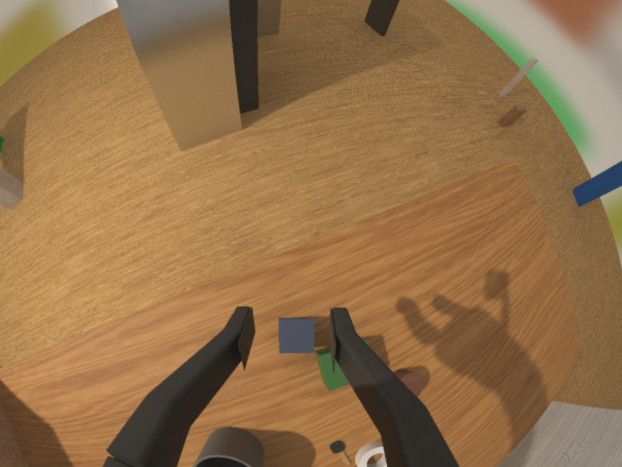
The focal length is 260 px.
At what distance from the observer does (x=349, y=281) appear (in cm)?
34.2

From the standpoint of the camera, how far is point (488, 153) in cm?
157.1

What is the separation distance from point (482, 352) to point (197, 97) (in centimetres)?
129.2

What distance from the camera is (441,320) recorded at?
34.3 cm

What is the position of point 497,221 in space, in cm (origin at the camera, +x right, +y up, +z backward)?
(37.0, 2.6, -41.5)

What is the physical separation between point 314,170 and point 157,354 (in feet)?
3.76

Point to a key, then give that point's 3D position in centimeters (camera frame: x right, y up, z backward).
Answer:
(339, 450), at (4.1, -30.2, -26.5)

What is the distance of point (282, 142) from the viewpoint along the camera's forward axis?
4.320ft

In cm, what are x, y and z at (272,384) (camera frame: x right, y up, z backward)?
(-5.0, -19.5, -28.8)

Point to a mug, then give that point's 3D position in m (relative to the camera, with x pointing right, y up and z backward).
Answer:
(238, 450), at (-0.082, -0.243, -0.206)

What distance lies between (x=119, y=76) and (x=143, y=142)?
91.3 centimetres

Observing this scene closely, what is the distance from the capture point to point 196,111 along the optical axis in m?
1.02

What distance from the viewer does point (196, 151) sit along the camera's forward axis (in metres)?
1.24

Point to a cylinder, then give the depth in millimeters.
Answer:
[410,380], 281 millimeters

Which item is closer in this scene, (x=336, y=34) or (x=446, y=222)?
(x=446, y=222)

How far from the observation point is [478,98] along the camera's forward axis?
5.906 ft

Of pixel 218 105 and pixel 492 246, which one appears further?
pixel 218 105

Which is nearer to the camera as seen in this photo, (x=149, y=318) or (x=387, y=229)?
(x=149, y=318)

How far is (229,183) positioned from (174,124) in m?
0.41

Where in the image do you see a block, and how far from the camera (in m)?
(296, 335), 0.274 m

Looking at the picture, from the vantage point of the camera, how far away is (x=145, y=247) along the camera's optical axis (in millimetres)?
1055
